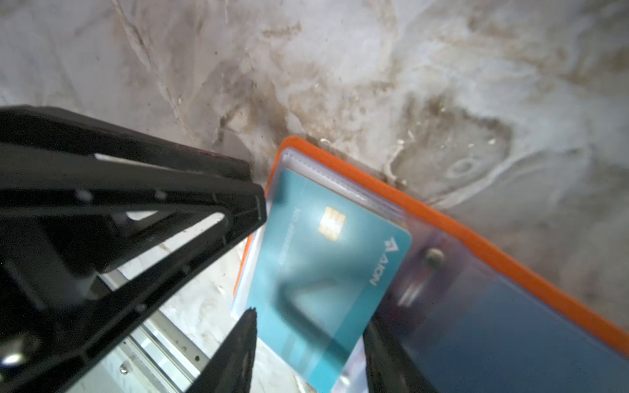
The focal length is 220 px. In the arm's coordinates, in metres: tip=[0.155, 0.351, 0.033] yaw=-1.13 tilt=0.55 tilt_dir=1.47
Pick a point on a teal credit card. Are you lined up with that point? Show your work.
Teal credit card: pixel (323, 272)
Spot straight below the gripper: (309, 319)
Error right in the picture ≈ 0.007 m
Error up in the picture ≈ 0.022 m
Picture right, in the arm's axes = (cos(yaw), sin(yaw)) = (cos(-1.13), sin(-1.13)) = (0.427, -0.904)
Picture up, in the arm's axes = (-sin(yaw), cos(yaw)) = (0.904, 0.427)
Move = error right × picture right + error up × picture up = 0.007 × (0.427, -0.904) + 0.022 × (0.904, 0.427) = (0.023, 0.003) m
Goal = tip + move = (0.155, 0.351) + (0.023, 0.003) = (0.178, 0.354) m
Distance to move = √(0.023² + 0.003²) = 0.023 m
Lined up (within 0.02 m)? 0.023 ≥ 0.02, so no
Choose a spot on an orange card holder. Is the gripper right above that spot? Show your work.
Orange card holder: pixel (449, 227)
Spot straight below the gripper: (309, 319)
Error right in the picture ≈ 0.049 m
Error up in the picture ≈ 0.042 m
Picture right, in the arm's axes = (cos(yaw), sin(yaw)) = (cos(-1.13), sin(-1.13)) = (0.427, -0.904)
Picture up, in the arm's axes = (-sin(yaw), cos(yaw)) = (0.904, 0.427)
Move = error right × picture right + error up × picture up = 0.049 × (0.427, -0.904) + 0.042 × (0.904, 0.427) = (0.059, -0.026) m
Goal = tip + move = (0.155, 0.351) + (0.059, -0.026) = (0.214, 0.325) m
Distance to move = √(0.059² + (-0.026)²) = 0.064 m
Lined up (within 0.02 m)? 0.064 ≥ 0.02, so no
